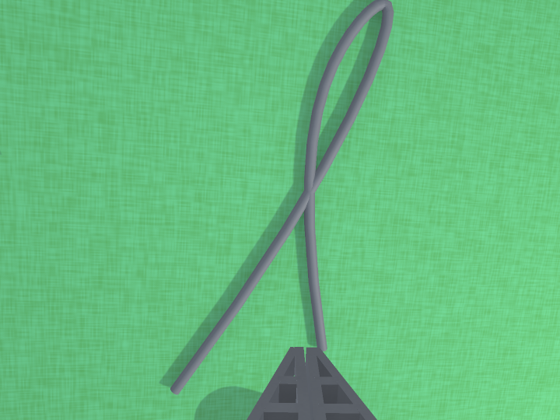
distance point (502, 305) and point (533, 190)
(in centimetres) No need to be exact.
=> 8
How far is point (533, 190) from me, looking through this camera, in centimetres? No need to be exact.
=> 26
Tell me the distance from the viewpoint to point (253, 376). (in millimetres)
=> 248
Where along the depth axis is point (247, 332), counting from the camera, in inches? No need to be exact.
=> 10
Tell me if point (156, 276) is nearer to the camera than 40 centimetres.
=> yes
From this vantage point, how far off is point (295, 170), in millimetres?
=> 231
